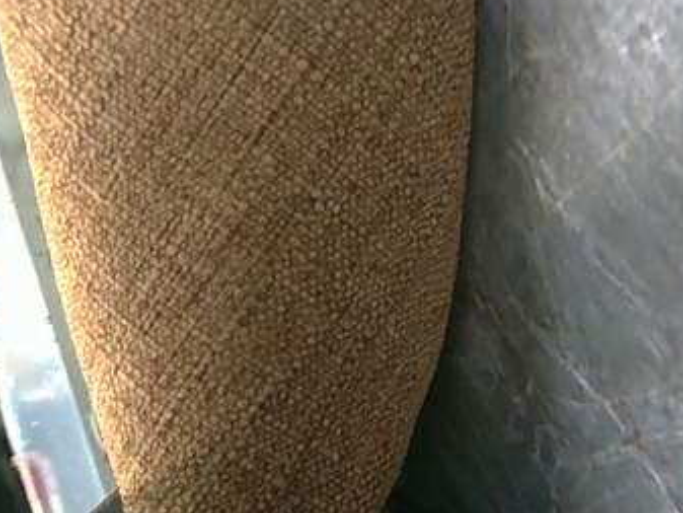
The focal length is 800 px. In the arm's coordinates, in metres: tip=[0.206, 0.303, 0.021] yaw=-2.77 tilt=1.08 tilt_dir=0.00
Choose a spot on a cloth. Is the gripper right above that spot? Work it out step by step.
Cloth: pixel (240, 47)
Spot straight below the gripper: (337, 442)
Gap right in the picture ≈ 0.025 m, ignoring height (the point only appears left of the landing spot because of the viewpoint)
Gap up in the picture ≈ 0.080 m
Picture right, in the arm's axes = (cos(yaw), sin(yaw)) = (cos(-2.77), sin(-2.77)) = (-0.932, -0.363)
Picture up, in the arm's axes = (-sin(yaw), cos(yaw)) = (0.363, -0.932)
Move = gap right · picture right + gap up · picture up = 0.025 · (-0.932, -0.363) + 0.080 · (0.363, -0.932) = (0.006, -0.084) m
Goal = tip + move = (0.206, 0.303) + (0.006, -0.084) = (0.212, 0.219) m
Distance to move = √(0.006² + (-0.084)²) = 0.084 m
Lined up (within 0.02 m)? 0.084 ≥ 0.02, so no
